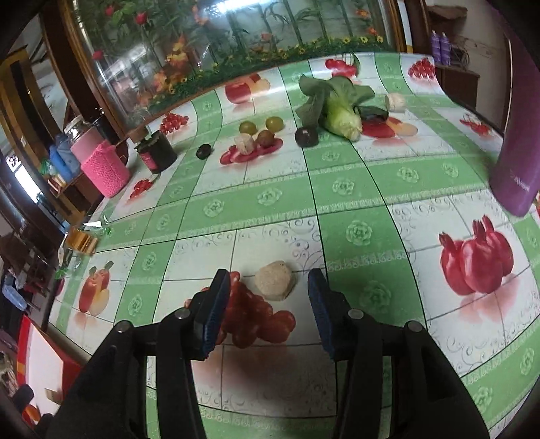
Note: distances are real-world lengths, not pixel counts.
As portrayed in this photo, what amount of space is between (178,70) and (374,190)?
3.930 ft

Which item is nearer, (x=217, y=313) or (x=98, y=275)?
(x=217, y=313)

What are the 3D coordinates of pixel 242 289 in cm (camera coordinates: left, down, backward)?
(1.8, 4.5, -13.7)

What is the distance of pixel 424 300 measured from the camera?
9.4 centimetres

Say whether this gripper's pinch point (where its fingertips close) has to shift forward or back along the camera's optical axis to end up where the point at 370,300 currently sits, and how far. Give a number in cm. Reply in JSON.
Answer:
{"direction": "back", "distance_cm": 2.2}

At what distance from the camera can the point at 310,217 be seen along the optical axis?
0.527 ft

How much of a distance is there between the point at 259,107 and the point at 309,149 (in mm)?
193

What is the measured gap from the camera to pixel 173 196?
0.246 metres

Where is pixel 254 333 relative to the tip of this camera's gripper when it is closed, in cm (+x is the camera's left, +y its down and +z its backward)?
(0.9, 3.1, 1.5)

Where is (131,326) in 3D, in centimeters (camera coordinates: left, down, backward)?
(5.7, 4.3, -6.5)

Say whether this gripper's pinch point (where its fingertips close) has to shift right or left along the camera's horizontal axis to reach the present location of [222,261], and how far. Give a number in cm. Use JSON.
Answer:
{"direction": "left", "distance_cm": 3.6}

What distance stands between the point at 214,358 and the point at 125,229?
221 millimetres

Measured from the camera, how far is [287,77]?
32.2 centimetres

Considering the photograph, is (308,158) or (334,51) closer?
(308,158)

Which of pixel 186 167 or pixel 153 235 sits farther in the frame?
pixel 186 167

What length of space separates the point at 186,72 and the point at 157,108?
0.913 feet

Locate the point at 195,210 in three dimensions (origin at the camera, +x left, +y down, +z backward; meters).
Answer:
(0.077, -0.013, -0.211)

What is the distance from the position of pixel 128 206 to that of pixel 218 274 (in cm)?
26.3

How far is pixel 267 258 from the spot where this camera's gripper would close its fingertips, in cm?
2.2

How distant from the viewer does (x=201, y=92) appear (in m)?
0.940

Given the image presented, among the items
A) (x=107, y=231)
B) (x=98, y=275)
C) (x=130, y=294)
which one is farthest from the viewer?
(x=107, y=231)

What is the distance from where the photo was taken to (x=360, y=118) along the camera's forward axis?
213 mm

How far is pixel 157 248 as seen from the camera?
0.193 meters

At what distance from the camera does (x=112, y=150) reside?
1.006 feet

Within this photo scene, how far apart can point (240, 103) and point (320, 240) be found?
1.118 ft

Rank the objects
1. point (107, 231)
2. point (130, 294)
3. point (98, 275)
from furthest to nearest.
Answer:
point (107, 231)
point (98, 275)
point (130, 294)

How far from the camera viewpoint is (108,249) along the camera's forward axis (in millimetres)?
224
